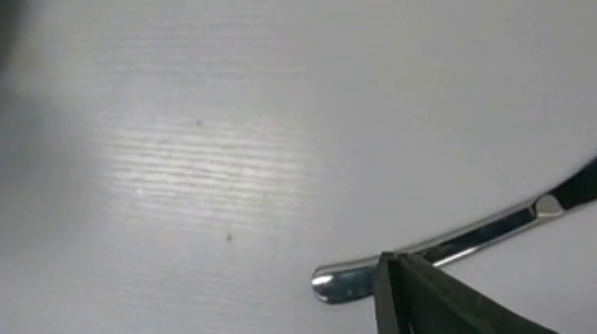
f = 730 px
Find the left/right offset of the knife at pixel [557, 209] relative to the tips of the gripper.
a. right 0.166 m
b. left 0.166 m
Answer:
a
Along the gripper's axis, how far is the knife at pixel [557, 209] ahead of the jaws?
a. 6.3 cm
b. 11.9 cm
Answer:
b
